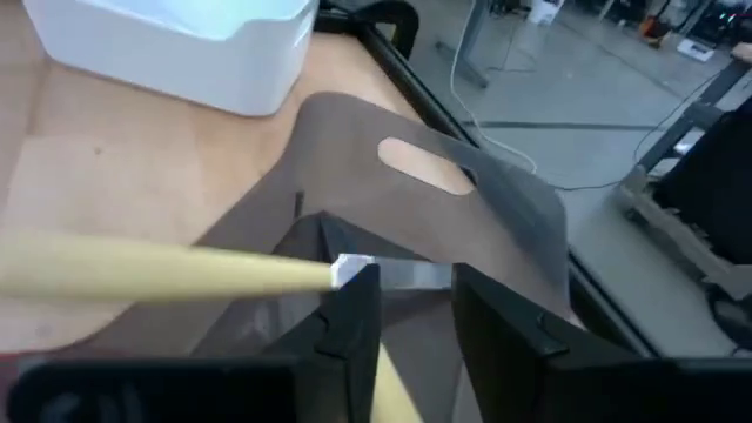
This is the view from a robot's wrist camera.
The straight-line distance between the gripper tips and the white bin seen at (213, 52) is 233 millimetres.
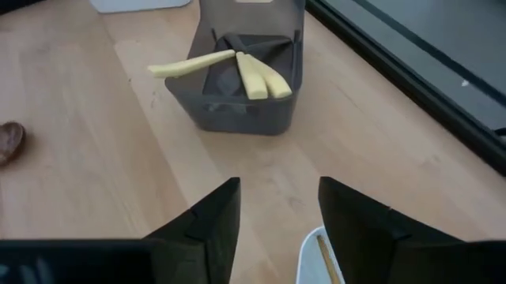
The straight-line distance between the gripper tips and the brown wooden spoon is 373 millimetres.
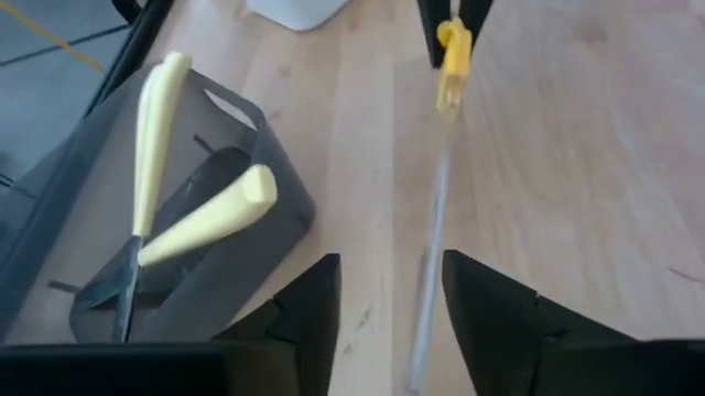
The straight-line distance between the gripper tips and the grey bin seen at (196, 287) is 112 millimetres.
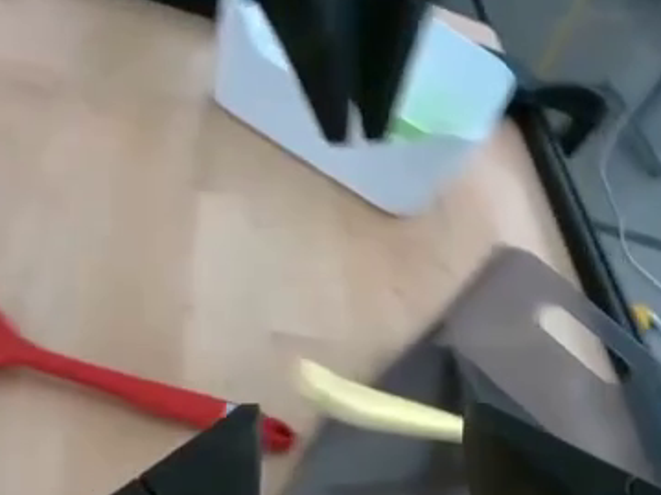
The straight-line distance between the gripper tips and the white bin seen at (396, 172) is 314 millimetres.
